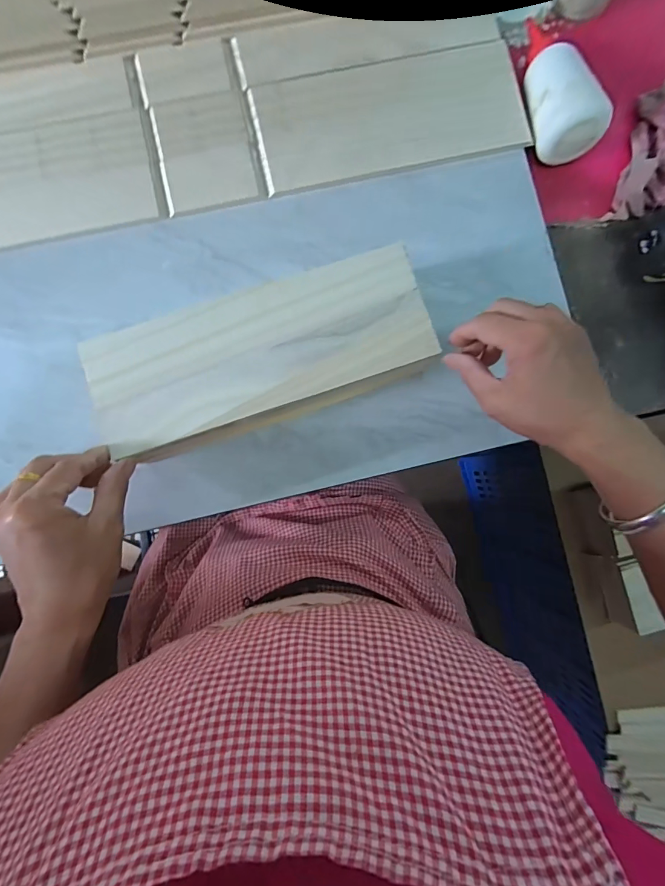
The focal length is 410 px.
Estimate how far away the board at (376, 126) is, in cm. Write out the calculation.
Endpoints: (265, 143), (519, 92)
Real size ≈ 26.4 cm
Size in the image = sqrt((519 - 265)^2 + (143 - 92)^2) = 259 px
Depth = focal length * real size / size in the image = 410 * 26.4 / 259 = 41.8 cm
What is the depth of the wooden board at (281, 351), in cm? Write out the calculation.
Endpoints: (94, 408), (424, 303)
Real size ≈ 29.0 cm
Size in the image = sqrt((424 - 94)^2 + (408 - 303)^2) = 346 px
Depth = focal length * real size / size in the image = 410 * 29.0 / 346 = 34.4 cm
